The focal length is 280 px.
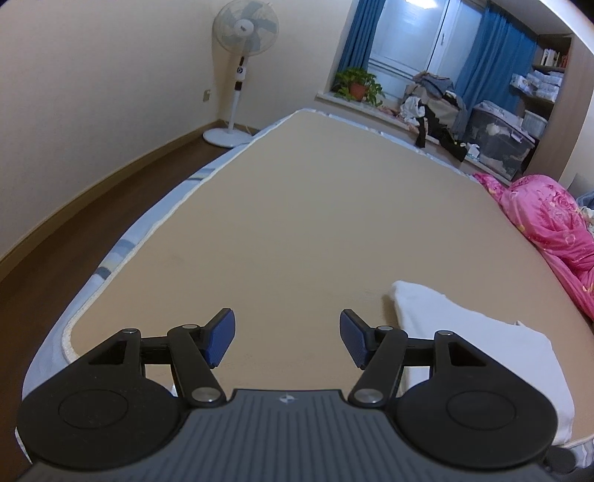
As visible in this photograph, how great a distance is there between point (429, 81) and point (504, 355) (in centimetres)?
252.8

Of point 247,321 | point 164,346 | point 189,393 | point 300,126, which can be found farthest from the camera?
point 300,126

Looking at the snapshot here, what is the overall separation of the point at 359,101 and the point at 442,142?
854 mm

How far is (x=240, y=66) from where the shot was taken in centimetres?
183.8

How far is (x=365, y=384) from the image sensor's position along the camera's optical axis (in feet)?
0.222

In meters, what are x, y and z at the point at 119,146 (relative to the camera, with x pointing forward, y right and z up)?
(1.373, -1.011, 0.623)

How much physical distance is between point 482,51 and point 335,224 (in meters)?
3.158

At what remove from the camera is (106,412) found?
4.8cm

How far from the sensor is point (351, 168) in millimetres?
906

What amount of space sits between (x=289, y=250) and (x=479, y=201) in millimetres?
1220

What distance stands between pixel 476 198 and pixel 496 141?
1.370m

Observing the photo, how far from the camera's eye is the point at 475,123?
217.5 cm

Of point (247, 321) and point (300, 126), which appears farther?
point (300, 126)

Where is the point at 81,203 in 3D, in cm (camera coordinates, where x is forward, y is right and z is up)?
(123.3, -115.1, 26.4)

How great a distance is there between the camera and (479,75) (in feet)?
6.725

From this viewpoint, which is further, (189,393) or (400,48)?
(400,48)

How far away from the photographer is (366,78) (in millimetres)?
2219

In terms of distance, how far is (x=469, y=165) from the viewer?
6.705 ft

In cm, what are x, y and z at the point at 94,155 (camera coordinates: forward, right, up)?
(121.2, -107.1, 52.5)

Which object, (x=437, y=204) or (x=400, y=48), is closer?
(x=437, y=204)

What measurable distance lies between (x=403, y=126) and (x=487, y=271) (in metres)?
1.858

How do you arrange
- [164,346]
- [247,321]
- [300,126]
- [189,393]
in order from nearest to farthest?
[189,393]
[164,346]
[247,321]
[300,126]

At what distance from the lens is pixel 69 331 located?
0.266 meters
